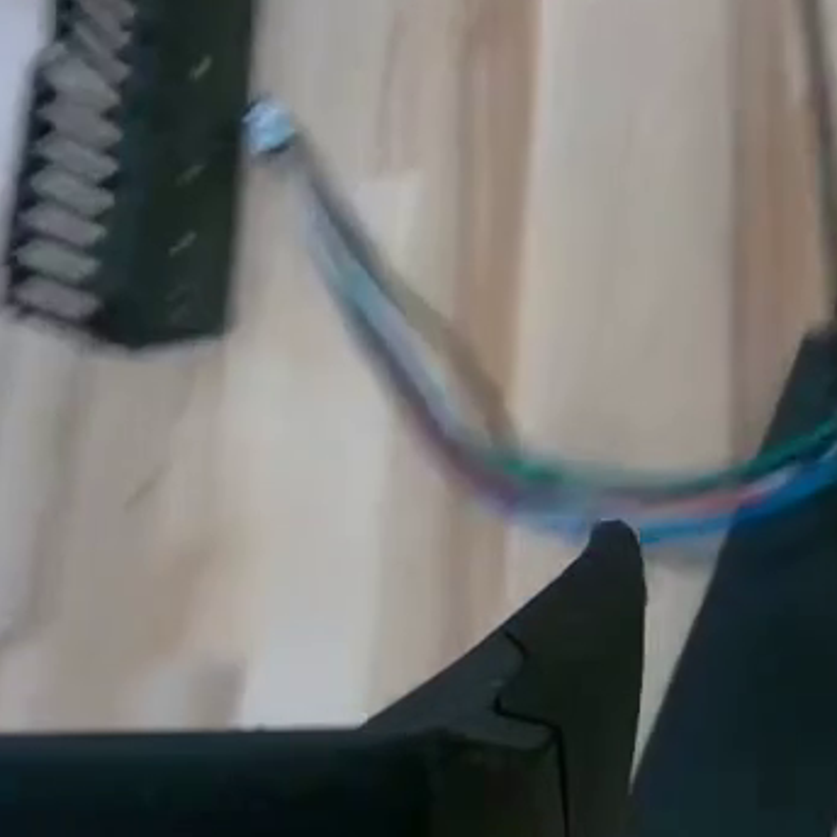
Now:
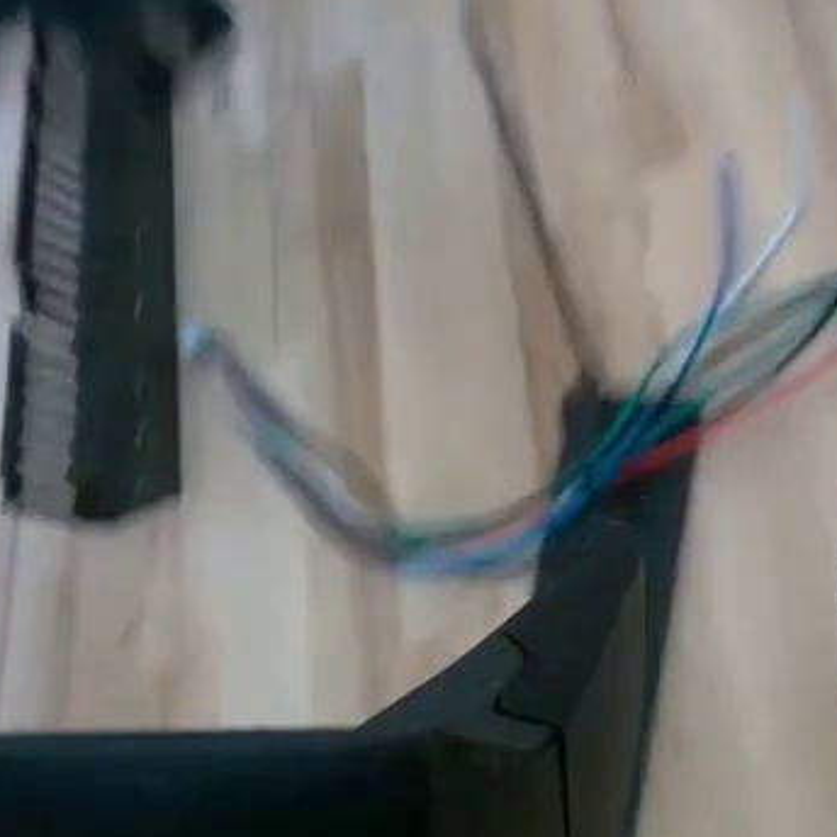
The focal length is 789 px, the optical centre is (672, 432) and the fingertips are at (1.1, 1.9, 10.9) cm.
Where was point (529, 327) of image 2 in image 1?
[748, 225]
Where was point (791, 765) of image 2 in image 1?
out of view
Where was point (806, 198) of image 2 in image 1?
out of view
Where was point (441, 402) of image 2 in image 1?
[604, 302]
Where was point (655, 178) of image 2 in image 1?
out of view
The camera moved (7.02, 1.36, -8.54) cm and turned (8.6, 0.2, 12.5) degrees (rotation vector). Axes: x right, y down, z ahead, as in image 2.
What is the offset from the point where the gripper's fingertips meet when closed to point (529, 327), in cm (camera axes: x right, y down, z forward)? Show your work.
Same point in image 1: (748, 225)
Lens distortion: small
Corrected for the turn = (748, 225) rotated by (-8.6, -0.2, -12.5) degrees = (710, 336)
Disparity in x = 710 − 529 = 181 px
Pixels from centre = 710 − 672 = 38 px
Depth = (focal length × move right − pixels from centre × move ahead) / disparity = (789 × 7.02 − 38 × (-8.54)) / 181 = (5538.78 − (-324.52)) / 181 = 5863.3 / 181 = 32.4 cm
Right of the camera = (x − centre x) × depth / focal length = (529 − 672) × 32.4 / 789 = -5.9 cm
Down from the camera = (y − centre y) × depth / focal length = (327 − 432) × 32.4 / 789 = -4.3 cm
From the fingertips = (right, down, depth) − fingertips = (-5.9, -4.3, 32.4) − (1.1, 1.9, 10.9) = (-7.0, -6.2, 21.5) cm
Would the fingertips close on that exact spot? no
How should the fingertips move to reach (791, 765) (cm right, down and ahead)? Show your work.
Same point in image 1: out of view, so can't triangulate
Depth by eye ≈ 24.0 cm
Right of the camera = (x − centre x) × depth / focal length = (791 − 672) × 24.0 / 789 = 3.6 cm
Down from the camera = (y − centre y) × depth / focal length = (765 − 432) × 24.0 / 789 = 10.1 cm
From the fingertips = (right, down, depth) − fingertips = (3.6, 10.1, 24.0) − (1.1, 1.9, 10.9) = (2.5, 8.2, 13.1) cm
Would the fingertips close on that exact spot? no
